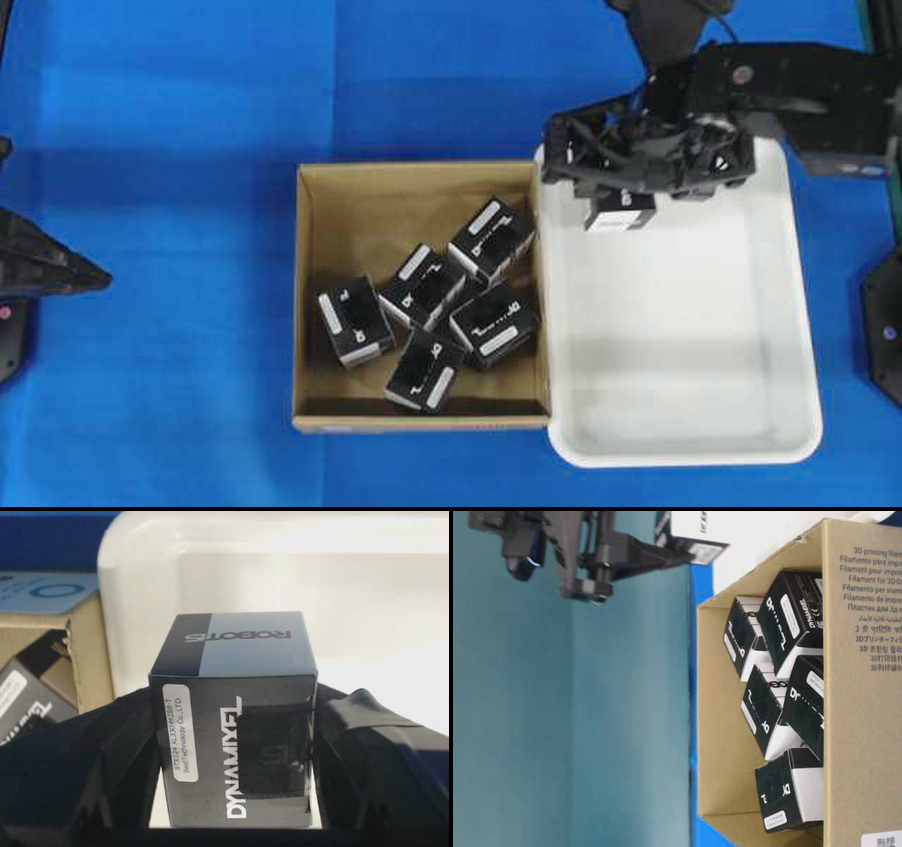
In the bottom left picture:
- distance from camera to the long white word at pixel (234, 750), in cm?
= 13.7
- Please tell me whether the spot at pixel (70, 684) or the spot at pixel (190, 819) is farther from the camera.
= spot at pixel (70, 684)
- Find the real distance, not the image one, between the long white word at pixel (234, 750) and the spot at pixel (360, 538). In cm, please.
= 12.8
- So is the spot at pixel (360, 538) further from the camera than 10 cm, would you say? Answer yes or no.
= yes
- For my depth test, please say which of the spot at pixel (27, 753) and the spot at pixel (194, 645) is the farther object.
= spot at pixel (194, 645)
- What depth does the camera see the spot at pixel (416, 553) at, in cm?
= 21.4
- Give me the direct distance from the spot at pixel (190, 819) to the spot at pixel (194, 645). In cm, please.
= 5.7
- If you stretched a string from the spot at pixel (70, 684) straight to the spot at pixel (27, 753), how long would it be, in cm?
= 13.3
